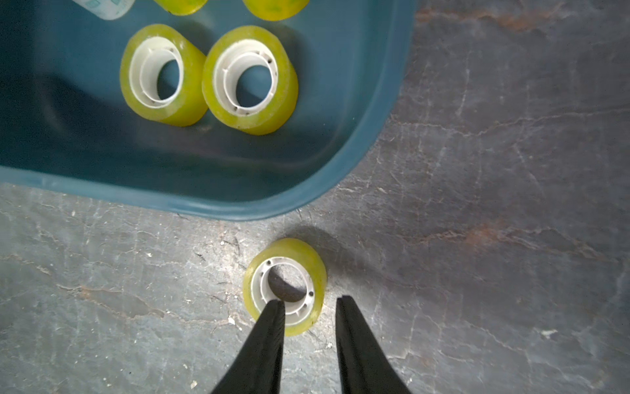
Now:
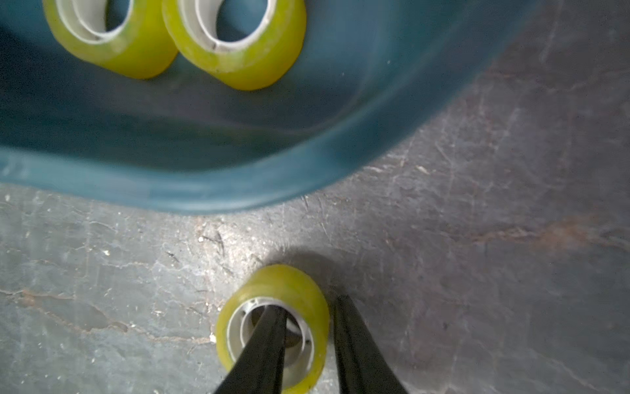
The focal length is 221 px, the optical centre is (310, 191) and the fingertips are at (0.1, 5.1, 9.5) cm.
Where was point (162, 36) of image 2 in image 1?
[200, 101]
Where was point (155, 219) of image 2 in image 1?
[188, 228]
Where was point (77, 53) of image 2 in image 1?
[142, 114]
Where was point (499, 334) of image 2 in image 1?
[442, 309]
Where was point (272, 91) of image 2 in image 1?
[274, 135]
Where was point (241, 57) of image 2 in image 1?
[255, 119]
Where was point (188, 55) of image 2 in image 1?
[218, 116]
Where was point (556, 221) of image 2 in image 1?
[475, 225]
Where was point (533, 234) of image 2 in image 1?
[461, 235]
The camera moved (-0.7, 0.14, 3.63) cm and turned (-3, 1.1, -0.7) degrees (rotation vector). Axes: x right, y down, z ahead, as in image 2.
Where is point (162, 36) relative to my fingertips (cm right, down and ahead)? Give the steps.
Match in image 1: (200, 101)
Lens distortion: small
Without the rotation = (200, 101) rotated by (3, -1.1, 0.7) degrees = (193, 85)
Parallax in y = 85 - 36 = 49 px
Pixels from centre = 85 - 191 = -106 px
Depth = (focal length * move down - pixels from centre * move ahead) / parallax = (221 * 0.14 - (-106) * 3.63) / 49 = (30.94 - (-384.78)) / 49 = 415.72 / 49 = 8.5 cm
Right of the camera: about -5.7 cm
Down from the camera: about -5.6 cm
From the fingertips = (right, down, depth) - fingertips = (-5.7, -5.6, 8.5) - (0.1, 5.1, 9.5) = (-5.8, -10.7, -1.0) cm
Would the fingertips close on that exact spot? no
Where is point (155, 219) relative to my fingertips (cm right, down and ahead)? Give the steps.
Match in image 1: (188, 228)
Lens distortion: small
Without the rotation = (188, 228) rotated by (3, -1.1, 0.7) degrees = (183, 215)
Parallax in x = 183 - 155 = 28 px
Pixels from centre = 183 - 310 = -127 px
Depth = (focal length * move right - pixels from centre * move ahead) / parallax = (221 * (-0.7) - (-127) * 3.63) / 28 = (-154.7 - (-461.01)) / 28 = 306.31 / 28 = 10.9 cm
Right of the camera = (x - centre x) * depth / focal length = (155 - 310) * 10.9 / 221 = -7.6 cm
Down from the camera = (y - centre y) * depth / focal length = (219 - 191) * 10.9 / 221 = 1.4 cm
From the fingertips = (right, down, depth) - fingertips = (-7.6, 1.4, 10.9) - (0.1, 5.1, 9.5) = (-7.7, -3.7, 1.4) cm
Would the fingertips close on that exact spot? no
